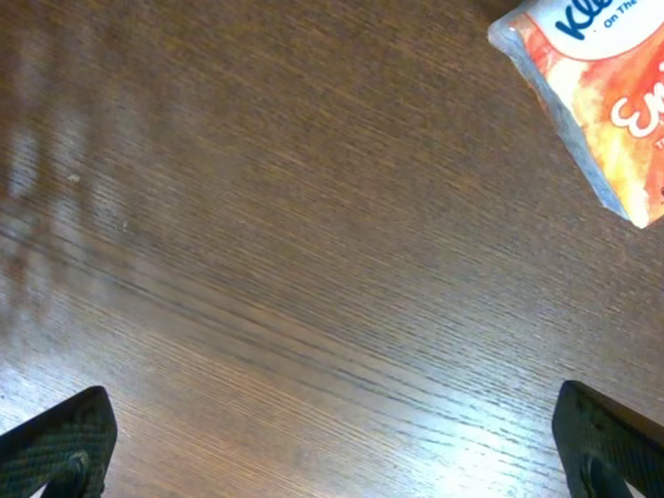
(1) whats closer to the camera the spot at pixel <335, 60> or the spot at pixel <619, 28>
Solution: The spot at pixel <619, 28>.
(2) Check whether the distance from the camera to the spot at pixel <165, 126> exceeds 40 cm. Yes or no?
Solution: No.
(3) I wonder if the spot at pixel <621, 354> is further away from the camera than the spot at pixel <64, 303>. Yes or no?
Solution: No.
(4) Work out how far the spot at pixel <479, 238> is from the camera's viewpoint. A rough figure will do.
Solution: 17 cm.
